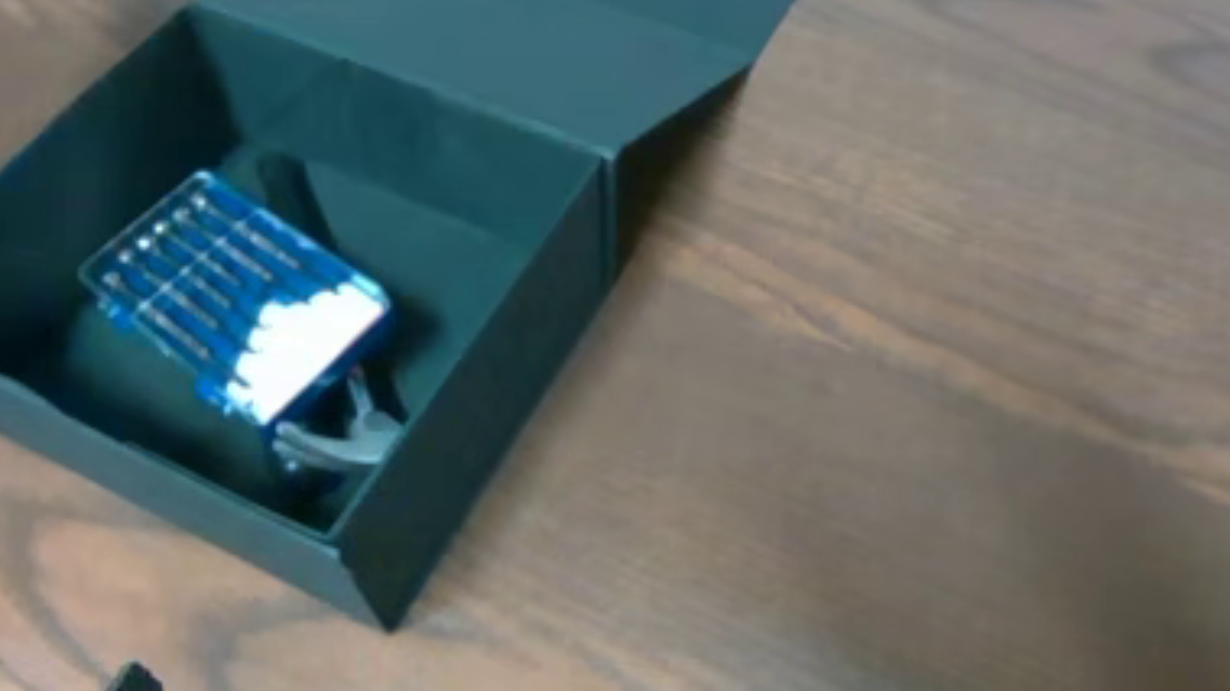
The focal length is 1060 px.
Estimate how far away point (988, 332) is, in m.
0.46
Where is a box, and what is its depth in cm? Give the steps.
Location: (455, 76)
Opposite edges: (143, 45), (585, 324)
Apparent size = sqrt((585 - 143)^2 + (324 - 45)^2) = 523 px
True size: about 21.6 cm
Distance = focal length * true size / apparent size = 1060 * 21.6 / 523 = 43.8 cm
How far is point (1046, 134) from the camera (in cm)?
52.8
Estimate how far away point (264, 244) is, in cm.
43.3
